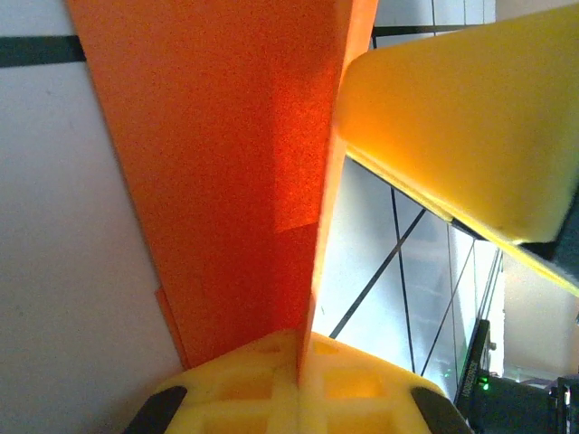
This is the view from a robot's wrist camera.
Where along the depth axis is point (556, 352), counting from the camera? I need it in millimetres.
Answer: Point (556, 352) sits about 613 millimetres away.
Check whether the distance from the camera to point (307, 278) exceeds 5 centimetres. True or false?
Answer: True
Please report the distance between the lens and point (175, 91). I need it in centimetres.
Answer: Estimated at 6.8 centimetres.
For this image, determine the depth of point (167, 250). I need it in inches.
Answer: Approximately 2.8 inches.
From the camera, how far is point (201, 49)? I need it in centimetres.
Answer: Looks like 7.0 centimetres.
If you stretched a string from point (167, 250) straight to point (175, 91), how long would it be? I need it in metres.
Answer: Roughly 0.031 metres.
